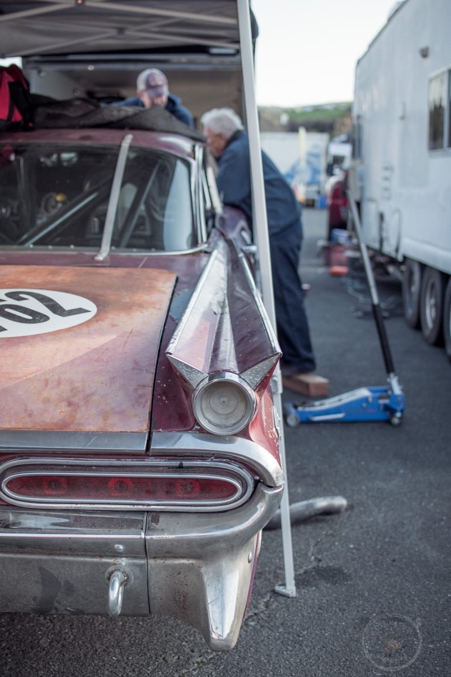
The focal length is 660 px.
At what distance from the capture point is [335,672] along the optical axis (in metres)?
2.33

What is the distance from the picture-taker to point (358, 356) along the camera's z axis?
21.1ft

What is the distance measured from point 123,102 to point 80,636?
4693 millimetres

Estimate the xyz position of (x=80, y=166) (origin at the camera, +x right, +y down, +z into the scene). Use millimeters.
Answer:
(-793, -939, 3627)

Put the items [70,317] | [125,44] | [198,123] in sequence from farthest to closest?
1. [198,123]
2. [125,44]
3. [70,317]

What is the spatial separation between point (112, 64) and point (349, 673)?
18.6ft

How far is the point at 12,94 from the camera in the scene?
3992 millimetres

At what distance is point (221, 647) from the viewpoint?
185cm

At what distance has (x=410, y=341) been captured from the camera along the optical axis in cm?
704

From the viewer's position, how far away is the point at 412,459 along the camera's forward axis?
13.7ft

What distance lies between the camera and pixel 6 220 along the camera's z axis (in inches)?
137

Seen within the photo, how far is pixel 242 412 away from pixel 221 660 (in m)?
1.14

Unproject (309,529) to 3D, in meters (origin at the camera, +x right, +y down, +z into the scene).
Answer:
(0.43, 0.97, 3.38)

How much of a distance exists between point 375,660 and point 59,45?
5006mm

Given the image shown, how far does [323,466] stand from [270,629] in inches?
63.8

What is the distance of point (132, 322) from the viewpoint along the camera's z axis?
2.29 metres

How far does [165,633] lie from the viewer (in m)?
2.54

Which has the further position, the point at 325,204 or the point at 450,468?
the point at 325,204

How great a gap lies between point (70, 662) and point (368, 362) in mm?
4376

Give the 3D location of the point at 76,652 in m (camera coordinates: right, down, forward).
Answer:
(-0.54, 1.14, 2.41)

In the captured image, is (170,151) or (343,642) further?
(170,151)

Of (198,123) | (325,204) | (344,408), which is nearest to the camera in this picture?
(344,408)
